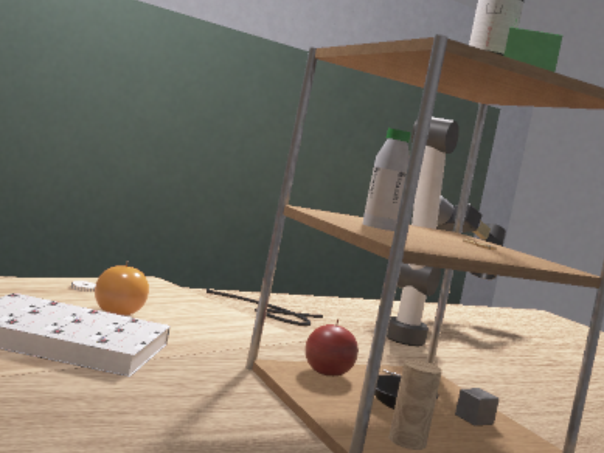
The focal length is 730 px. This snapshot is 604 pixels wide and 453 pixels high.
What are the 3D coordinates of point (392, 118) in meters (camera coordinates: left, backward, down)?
(-0.255, -2.012, -0.304)

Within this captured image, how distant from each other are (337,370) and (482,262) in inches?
11.56

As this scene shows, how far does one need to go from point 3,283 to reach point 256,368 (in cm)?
48.1

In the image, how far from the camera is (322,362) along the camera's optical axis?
96.9 cm

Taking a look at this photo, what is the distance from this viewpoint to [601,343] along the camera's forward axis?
1.680m

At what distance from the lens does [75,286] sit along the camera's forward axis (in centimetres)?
125.1

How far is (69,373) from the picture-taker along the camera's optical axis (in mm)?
870

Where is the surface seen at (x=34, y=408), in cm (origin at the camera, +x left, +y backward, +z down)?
(26.4, -75.7, 18.0)

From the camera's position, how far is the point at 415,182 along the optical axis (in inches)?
27.78

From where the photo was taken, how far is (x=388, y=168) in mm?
901

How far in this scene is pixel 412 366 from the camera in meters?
0.794

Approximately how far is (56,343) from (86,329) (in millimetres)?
58

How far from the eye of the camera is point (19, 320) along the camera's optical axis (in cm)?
93.9

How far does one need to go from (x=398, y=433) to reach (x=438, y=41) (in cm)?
42.0

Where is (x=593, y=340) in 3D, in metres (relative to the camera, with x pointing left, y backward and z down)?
(-0.345, -0.846, 0.134)

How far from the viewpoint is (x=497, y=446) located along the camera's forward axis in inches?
33.53
